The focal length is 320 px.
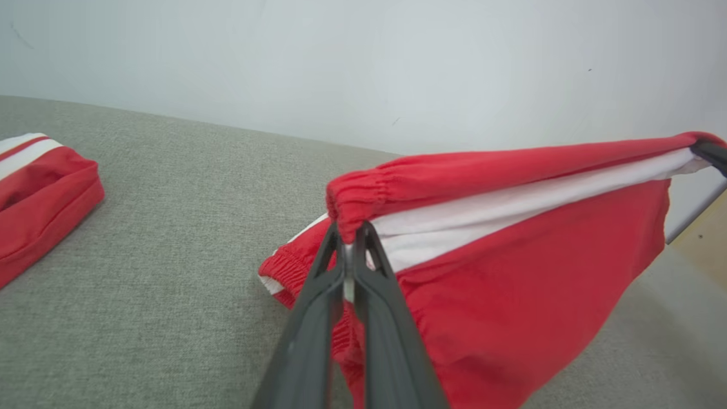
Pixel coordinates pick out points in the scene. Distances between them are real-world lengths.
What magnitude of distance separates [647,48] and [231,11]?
815 mm

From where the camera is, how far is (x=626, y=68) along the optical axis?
67.4 centimetres

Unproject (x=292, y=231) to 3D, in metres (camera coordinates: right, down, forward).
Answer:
(-0.053, 0.020, 0.230)

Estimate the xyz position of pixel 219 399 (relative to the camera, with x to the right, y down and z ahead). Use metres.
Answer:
(-0.065, 0.088, 0.137)

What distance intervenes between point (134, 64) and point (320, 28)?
0.877 feet

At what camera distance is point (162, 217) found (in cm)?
19.9

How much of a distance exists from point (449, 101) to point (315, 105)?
254 millimetres

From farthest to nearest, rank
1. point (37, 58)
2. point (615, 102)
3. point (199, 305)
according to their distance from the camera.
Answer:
point (615, 102) > point (37, 58) > point (199, 305)

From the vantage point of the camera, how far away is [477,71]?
1.889ft

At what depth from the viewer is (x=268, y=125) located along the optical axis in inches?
20.26

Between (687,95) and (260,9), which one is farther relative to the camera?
(687,95)

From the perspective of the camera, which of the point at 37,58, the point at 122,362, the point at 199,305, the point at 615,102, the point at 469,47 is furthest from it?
the point at 615,102

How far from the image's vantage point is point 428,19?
497mm

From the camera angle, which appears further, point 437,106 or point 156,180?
point 437,106

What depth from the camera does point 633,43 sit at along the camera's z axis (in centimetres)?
64.0

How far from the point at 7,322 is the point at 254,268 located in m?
0.117

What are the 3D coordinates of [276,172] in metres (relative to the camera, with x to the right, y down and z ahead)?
(-0.081, -0.029, 0.287)

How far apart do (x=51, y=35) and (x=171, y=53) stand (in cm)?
14.6

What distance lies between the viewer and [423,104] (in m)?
0.583

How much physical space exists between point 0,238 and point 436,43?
56.6 centimetres

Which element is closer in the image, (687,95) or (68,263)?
(68,263)

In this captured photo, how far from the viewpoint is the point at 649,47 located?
65.6cm

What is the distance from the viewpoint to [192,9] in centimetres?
39.4
